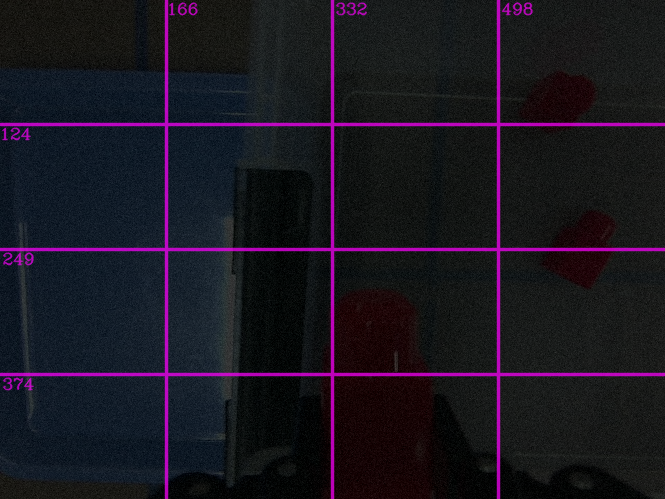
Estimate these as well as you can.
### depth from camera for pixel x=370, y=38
326 millimeters

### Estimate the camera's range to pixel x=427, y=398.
137 millimeters

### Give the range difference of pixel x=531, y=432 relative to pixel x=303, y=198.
250 millimeters

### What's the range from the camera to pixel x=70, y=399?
417 millimeters

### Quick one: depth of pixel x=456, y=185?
388 millimeters

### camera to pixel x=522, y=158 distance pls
384 millimeters

